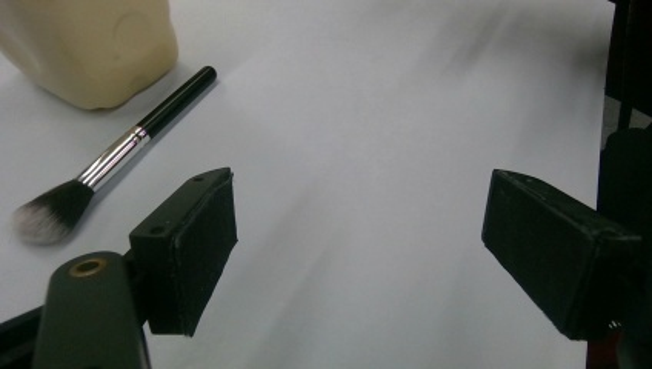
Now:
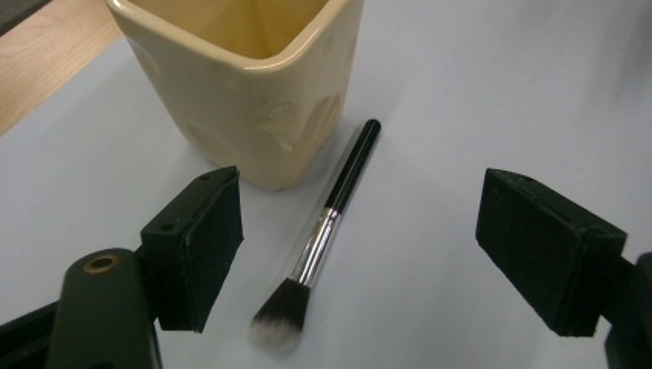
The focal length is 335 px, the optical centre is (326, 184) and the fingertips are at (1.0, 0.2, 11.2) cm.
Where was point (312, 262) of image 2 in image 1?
[103, 168]
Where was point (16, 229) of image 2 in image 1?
out of view
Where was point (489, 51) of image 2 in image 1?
[340, 33]
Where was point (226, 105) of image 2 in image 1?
out of view
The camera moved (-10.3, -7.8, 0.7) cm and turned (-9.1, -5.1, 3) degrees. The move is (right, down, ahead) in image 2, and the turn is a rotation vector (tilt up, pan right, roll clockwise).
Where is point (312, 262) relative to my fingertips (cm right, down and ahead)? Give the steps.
Match in image 1: (103, 168)
Lens distortion: small
Without the rotation = (103, 168) rotated by (9.1, 5.1, -3) degrees = (139, 127)
Parallax in x = 139 − 312 = -173 px
Pixels from centre = 139 − 326 = -187 px
Depth = (focal length × move right − pixels from centre × move ahead) / parallax = (335 × (-10.3) − (-187) × 0.7) / (-173) = (-3450.5 − (-130.9)) / (-173) = -3319.6 / (-173) = 19.2 cm
Right of the camera = (x − centre x) × depth / focal length = (312 − 326) × 19.2 / 335 = -0.8 cm
Down from the camera = (y − centre y) × depth / focal length = (262 − 184) × 19.2 / 335 = 4.5 cm
From the fingertips = (right, down, depth) − fingertips = (-0.8, 4.5, 19.2) − (1.0, 0.2, 11.2) = (-1.8, 4.3, 8.0) cm
If I closed now, would that point be between the fingertips? no
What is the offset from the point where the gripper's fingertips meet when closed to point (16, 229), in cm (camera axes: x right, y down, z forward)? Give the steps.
Match in image 1: out of view, so can't triangulate
Depth by eye ≈ 19.5 cm
Right of the camera ≈ -18.2 cm
Down from the camera ≈ 2.7 cm
From the fingertips = (right, down, depth) − fingertips = (-18.2, 2.7, 19.5) − (1.0, 0.2, 11.2) = (-19.2, 2.5, 8.3) cm
If I closed now, would that point be between the fingertips? no
